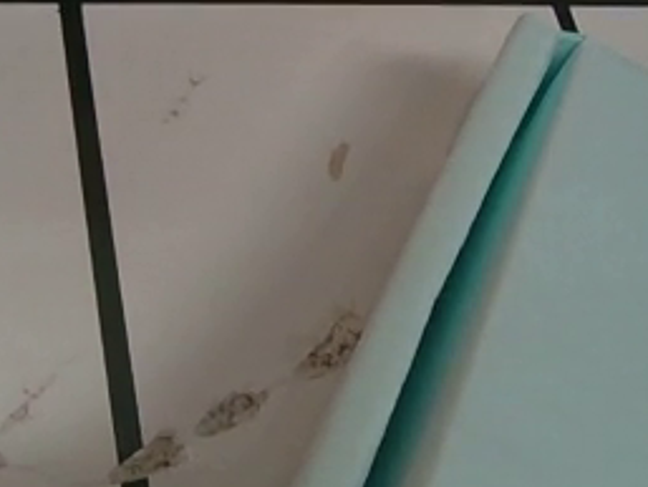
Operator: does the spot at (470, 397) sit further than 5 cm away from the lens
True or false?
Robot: true
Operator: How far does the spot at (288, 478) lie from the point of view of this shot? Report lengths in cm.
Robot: roughly 15 cm
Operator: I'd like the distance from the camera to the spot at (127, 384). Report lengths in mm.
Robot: roughly 148 mm
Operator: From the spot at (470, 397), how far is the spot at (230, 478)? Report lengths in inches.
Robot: roughly 2 in
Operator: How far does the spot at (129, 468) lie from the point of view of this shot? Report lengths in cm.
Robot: roughly 14 cm
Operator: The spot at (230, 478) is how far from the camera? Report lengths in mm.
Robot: roughly 146 mm
